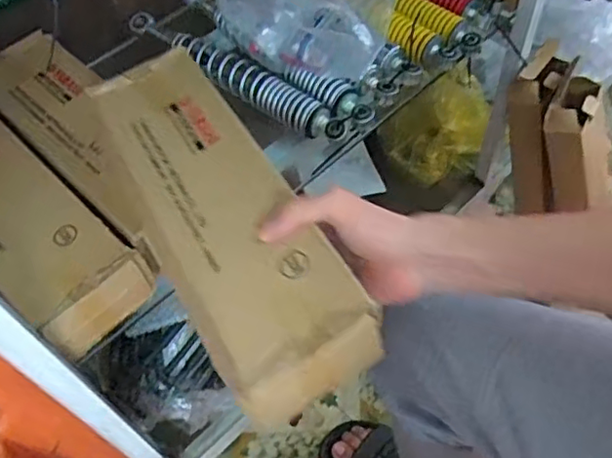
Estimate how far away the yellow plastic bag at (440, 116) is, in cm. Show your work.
Opposite edges: (390, 161), (482, 88)
Physical size ≈ 22.2 cm
Size in pixels = √((482 − 390)² + (161 − 88)²) = 117 px
Focal length ≈ 600 px
Distance from the camera = focal length × physical size / size in pixels = 600 × 22.2 / 117 = 113.8 cm
